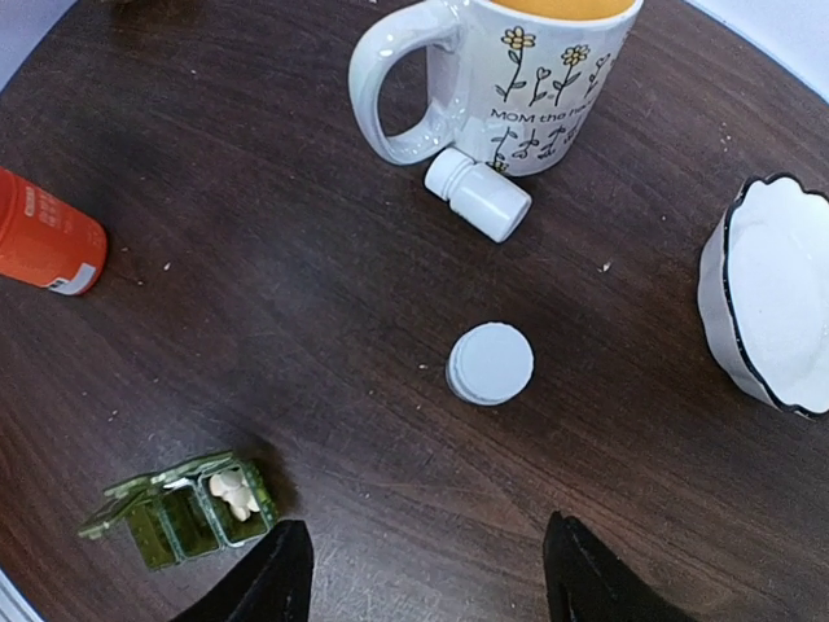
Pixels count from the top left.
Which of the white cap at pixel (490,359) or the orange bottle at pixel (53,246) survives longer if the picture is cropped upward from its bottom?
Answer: The orange bottle
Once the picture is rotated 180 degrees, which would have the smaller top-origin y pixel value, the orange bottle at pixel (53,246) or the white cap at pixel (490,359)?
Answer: The white cap
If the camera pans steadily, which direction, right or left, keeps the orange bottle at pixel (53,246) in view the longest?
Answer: Left
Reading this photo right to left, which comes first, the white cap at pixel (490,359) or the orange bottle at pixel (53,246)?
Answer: The white cap
